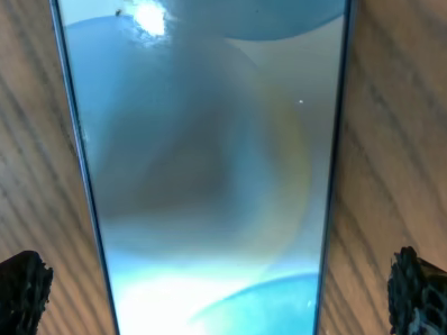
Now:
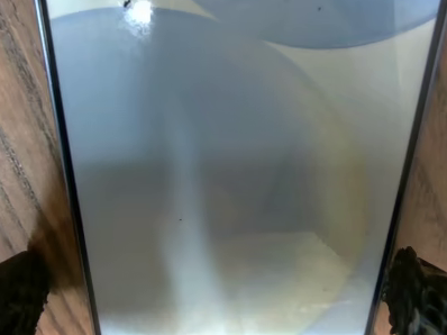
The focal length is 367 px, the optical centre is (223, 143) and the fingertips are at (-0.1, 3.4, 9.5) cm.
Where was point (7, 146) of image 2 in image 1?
[29, 126]
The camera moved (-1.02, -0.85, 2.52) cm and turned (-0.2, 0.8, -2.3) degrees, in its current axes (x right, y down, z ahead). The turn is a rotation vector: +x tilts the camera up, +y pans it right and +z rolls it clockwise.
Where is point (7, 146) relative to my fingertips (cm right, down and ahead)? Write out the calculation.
Same point in image 1: (29, 126)
Lens distortion: small
Corrected for the turn = (29, 126) rotated by (0.2, -0.8, 2.3) degrees = (23, 117)
Parallax in y = 117 - 146 = -29 px
Pixels from centre = 117 - 143 = -26 px
Depth = (focal length · move down - pixels from centre · move ahead) / parallax = (367 · (-0.85) - (-26) · 2.52) / (-29) = (-311.95 - (-65.52)) / (-29) = -246.43 / (-29) = 8.5 cm
Right of the camera = (x - centre x) · depth / focal length = (7 - 223) · 8.5 / 367 = -5.0 cm
Down from the camera = (y - centre y) · depth / focal length = (146 - 143) · 8.5 / 367 = 0.1 cm
Offset = (right, down, depth) - fingertips = (-5.0, 0.1, 8.5) - (-0.1, 3.4, 9.5) = (-4.9, -3.3, -1.0) cm
Between the fingers? no
